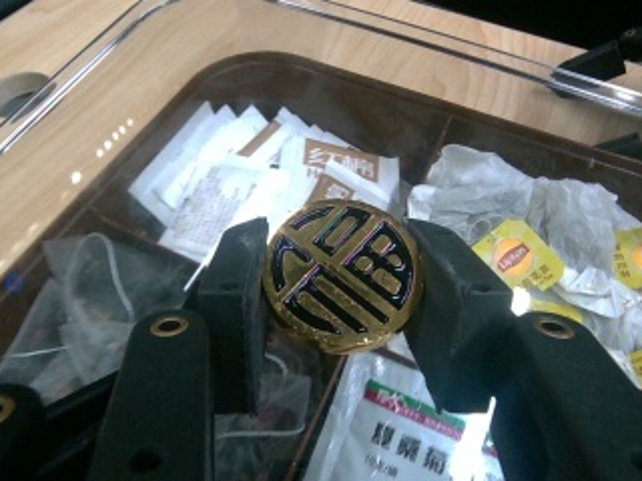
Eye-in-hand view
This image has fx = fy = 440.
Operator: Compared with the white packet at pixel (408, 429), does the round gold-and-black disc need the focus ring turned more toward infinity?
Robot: No.
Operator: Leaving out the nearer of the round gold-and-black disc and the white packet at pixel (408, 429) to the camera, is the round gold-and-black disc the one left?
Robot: No.
